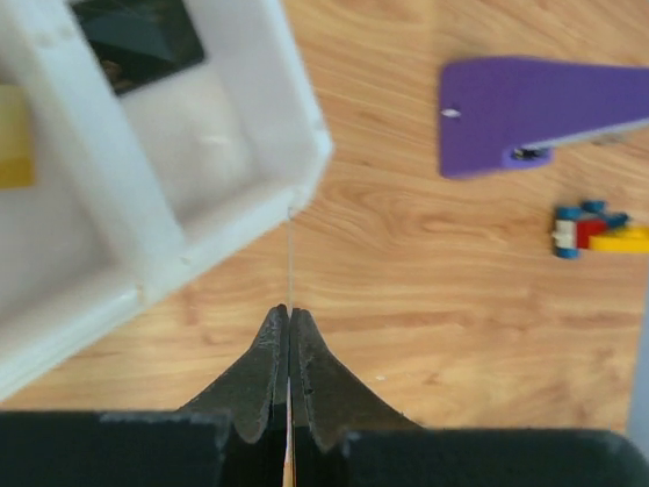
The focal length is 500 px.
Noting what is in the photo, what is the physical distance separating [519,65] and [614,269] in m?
0.45

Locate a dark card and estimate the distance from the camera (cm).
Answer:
(143, 27), 30.0 cm

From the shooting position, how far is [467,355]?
548mm

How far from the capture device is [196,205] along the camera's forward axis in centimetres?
34.0

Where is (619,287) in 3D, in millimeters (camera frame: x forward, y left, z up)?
(765, -437, -66)

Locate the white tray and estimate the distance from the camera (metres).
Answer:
[89,137], 0.224 metres

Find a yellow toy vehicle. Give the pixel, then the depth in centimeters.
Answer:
(647, 236), 57.5 centimeters

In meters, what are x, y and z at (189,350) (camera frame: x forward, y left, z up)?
(0.347, 0.096, -0.076)

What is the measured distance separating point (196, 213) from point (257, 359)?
0.26 m

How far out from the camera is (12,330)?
262 mm

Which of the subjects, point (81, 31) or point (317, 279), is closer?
point (81, 31)

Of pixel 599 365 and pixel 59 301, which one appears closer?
pixel 59 301

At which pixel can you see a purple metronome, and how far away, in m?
(560, 107), 0.409 m

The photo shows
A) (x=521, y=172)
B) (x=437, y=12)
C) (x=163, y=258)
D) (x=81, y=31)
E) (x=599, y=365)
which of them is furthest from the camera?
(x=599, y=365)

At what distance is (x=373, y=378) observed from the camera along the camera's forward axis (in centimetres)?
46.4

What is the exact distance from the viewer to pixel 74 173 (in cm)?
27.6

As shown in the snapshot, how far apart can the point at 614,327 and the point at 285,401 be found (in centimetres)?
82.2

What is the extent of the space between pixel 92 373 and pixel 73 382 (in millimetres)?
12

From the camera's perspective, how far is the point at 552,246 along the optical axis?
24.92 inches

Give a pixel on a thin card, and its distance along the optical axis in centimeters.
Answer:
(290, 255), 38.8 centimeters

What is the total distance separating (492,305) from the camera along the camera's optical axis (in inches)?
22.37

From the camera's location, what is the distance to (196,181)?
33.8 cm
